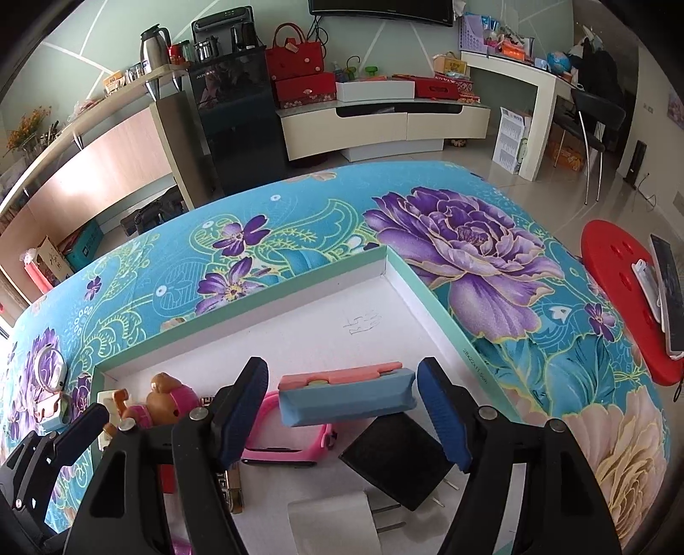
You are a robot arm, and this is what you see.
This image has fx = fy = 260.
Prompt: Point [331, 240] vs point [331, 296]: is the first one nearer the camera?
Response: No.

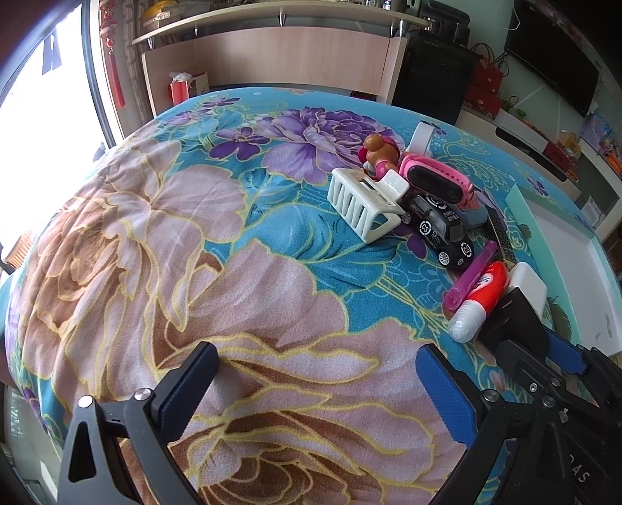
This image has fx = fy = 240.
Prompt: Point [147, 107] vs point [236, 410]: is the first one nearer the camera?
Response: No.

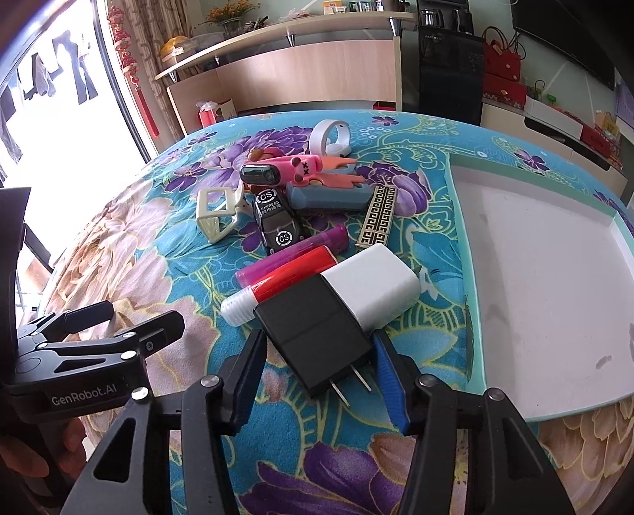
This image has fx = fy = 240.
Prompt: Point [444, 306] vs point [327, 97]: is the first one nearer the camera?
Response: Yes.

